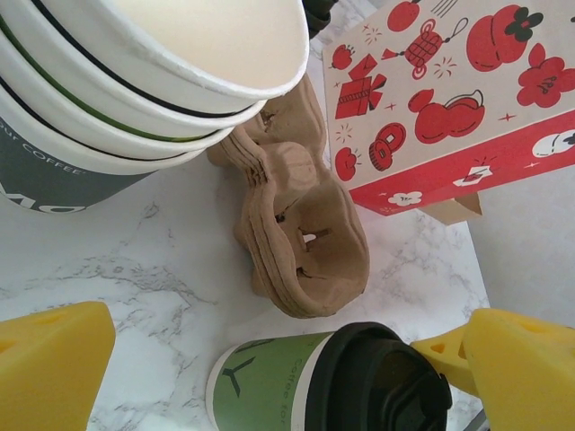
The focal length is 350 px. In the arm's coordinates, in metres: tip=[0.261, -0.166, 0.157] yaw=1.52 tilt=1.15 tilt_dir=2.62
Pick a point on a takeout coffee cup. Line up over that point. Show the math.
Takeout coffee cup: pixel (354, 377)
Going straight down, the gripper lands at: (100, 345)
Error right in the image ≈ 0.066 m
Error up in the image ≈ -0.013 m
Image right, in the arm's axes = (cos(yaw), sin(yaw)) = (cos(1.52), sin(1.52)) = (0.051, 0.999)
Image up, in the arm's axes = (-sin(yaw), cos(yaw)) = (-0.999, 0.051)
Move = error right × image right + error up × image up = 0.066 × (0.051, 0.999) + (-0.013) × (-0.999, 0.051) = (0.016, 0.065) m
New position = tip + move = (0.261, -0.166) + (0.016, 0.065) = (0.277, -0.101) m
Length of the move = √(0.016² + 0.065²) = 0.067 m
Lined up before moving (within 0.02 m)? 0.067 ≥ 0.02, so no
